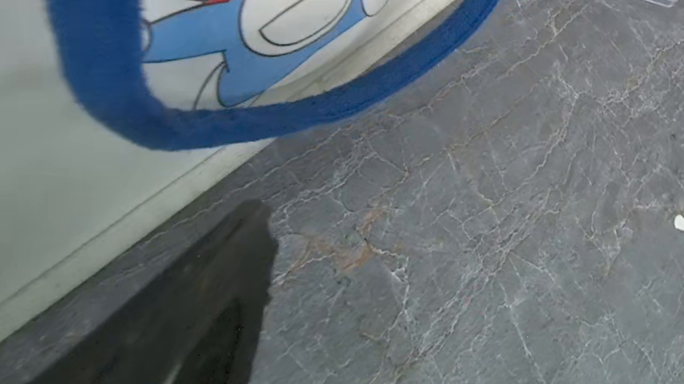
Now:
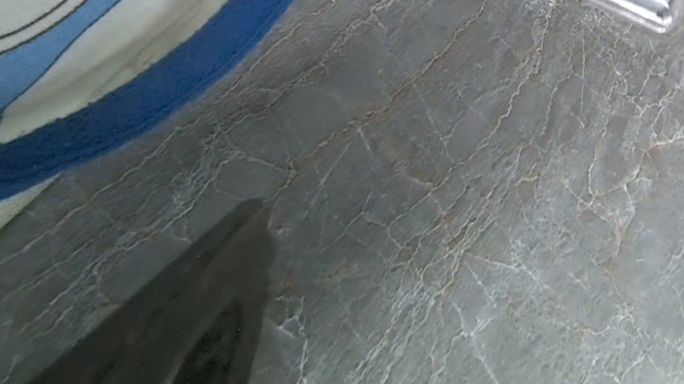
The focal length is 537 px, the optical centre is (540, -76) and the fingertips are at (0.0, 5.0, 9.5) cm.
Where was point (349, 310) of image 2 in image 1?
[435, 272]
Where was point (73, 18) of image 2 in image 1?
[317, 41]
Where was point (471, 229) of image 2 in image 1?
[514, 237]
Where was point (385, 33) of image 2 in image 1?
[469, 94]
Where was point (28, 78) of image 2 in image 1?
[284, 73]
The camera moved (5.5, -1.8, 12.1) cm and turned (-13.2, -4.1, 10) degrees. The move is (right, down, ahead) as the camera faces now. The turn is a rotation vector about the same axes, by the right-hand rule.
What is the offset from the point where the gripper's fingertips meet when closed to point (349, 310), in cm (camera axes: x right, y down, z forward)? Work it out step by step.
Match in image 1: (435, 272)
Lens distortion: small
Corrected for the turn = (435, 272) rotated by (13.2, 4.1, -10) degrees = (528, 123)
Shift in y = 123 − 310 = -187 px
Pixels from centre = 123 − (-76) = 199 px
Depth = (focal length × move down − pixels from centre × move ahead) ÷ shift = (537 × (-1.8) − 199 × 12.1) ÷ (-187) = (-966.6 − 2407.9) ÷ (-187) = -3374.5 ÷ (-187) = 18.0 cm
Right of the camera ≈ -6.5 cm
Down from the camera ≈ 12.2 cm
From the fingertips = (right, down, depth) − fingertips = (-6.5, 12.2, 18.0) − (0.0, 5.0, 9.5) = (-6.5, 7.2, 8.5) cm
If I closed now, would that point be between the fingertips? no
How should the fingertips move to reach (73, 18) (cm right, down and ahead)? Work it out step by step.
Match in image 1: (317, 41)
Lens distortion: small
Corrected for the turn = (317, 41) rotated by (13.2, 4.1, -10) degrees = (378, -54)
Shift in x = 378 − 73 = 305 px
Pixels from centre = 378 − 540 = -162 px
Depth = (focal length × move right − pixels from centre × move ahead) ÷ shift = (537 × 5.5 − (-162) × 12.1) ÷ 305 = (2953.5 − (-1960.2)) ÷ 305 = 4913.7 ÷ 305 = 16.1 cm
Right of the camera ≈ -14.1 cm
Down from the camera ≈ 2.7 cm
From the fingertips = (right, down, depth) − fingertips = (-14.1, 2.7, 16.1) − (0.0, 5.0, 9.5) = (-14.1, -2.3, 6.6) cm
If I closed now, would that point be between the fingertips? no
